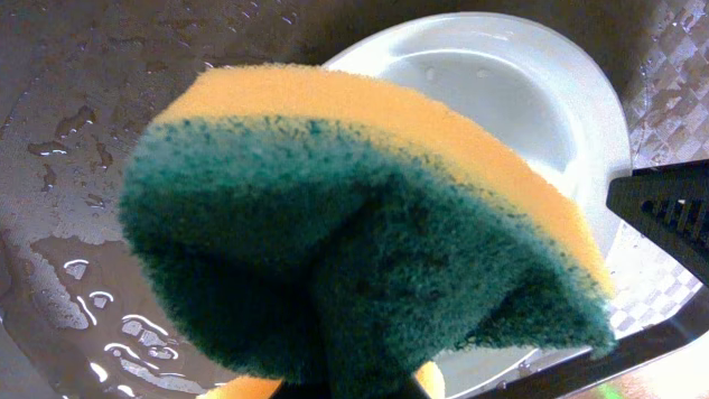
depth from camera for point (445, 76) Approximately 15 cm.
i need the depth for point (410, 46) Approximately 14 cm.
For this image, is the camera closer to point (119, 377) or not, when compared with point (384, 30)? No.
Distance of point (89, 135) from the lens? Approximately 12 cm.
